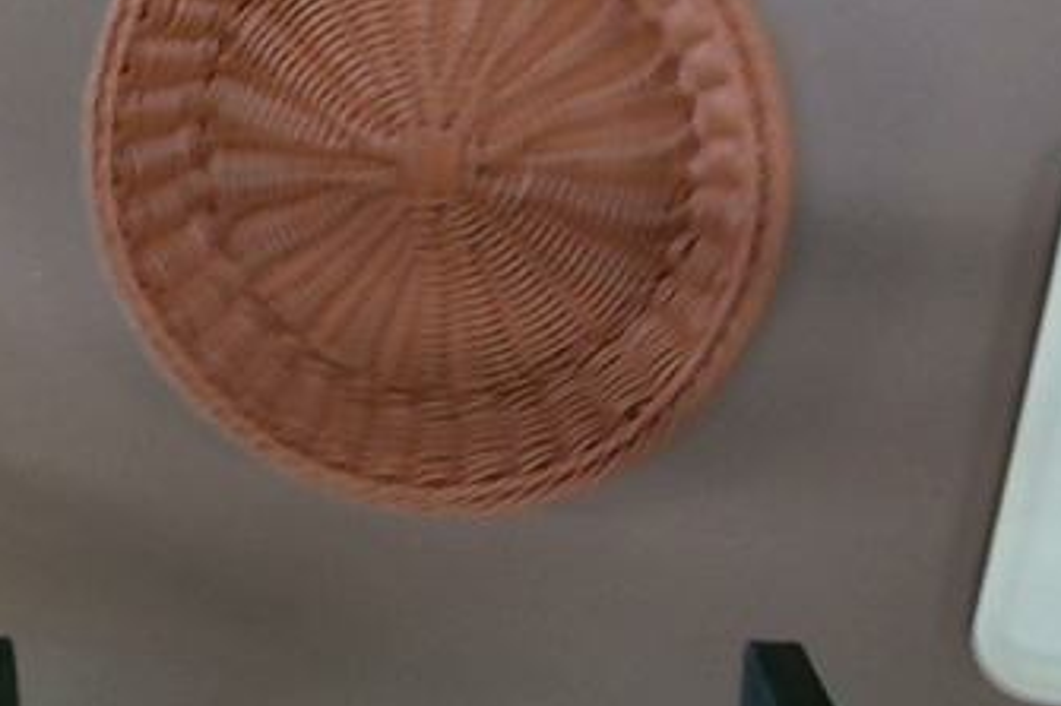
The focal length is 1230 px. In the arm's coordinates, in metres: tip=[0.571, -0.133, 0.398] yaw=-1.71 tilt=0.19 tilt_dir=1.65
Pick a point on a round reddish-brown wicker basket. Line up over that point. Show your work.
Round reddish-brown wicker basket: at (441, 140)
Where the gripper would land: (606, 207)
Gap right in the picture: about -0.073 m
Gap up in the picture: about 0.028 m
Picture right, in the arm's axes = (cos(yaw), sin(yaw)) = (cos(-1.71), sin(-1.71)) = (-0.139, -0.990)
Picture up, in the arm's axes = (-sin(yaw), cos(yaw)) = (0.990, -0.139)
Move = gap right * picture right + gap up * picture up = -0.073 * (-0.139, -0.990) + 0.028 * (0.990, -0.139) = (0.038, 0.068) m
Goal = tip + move = (0.571, -0.133) + (0.038, 0.068) = (0.609, -0.065) m
Distance to move = sqrt(0.038^2 + 0.068^2) = 0.078 m
Lined up to begin with (within 0.02 m)? 0.078 >= 0.02, so no
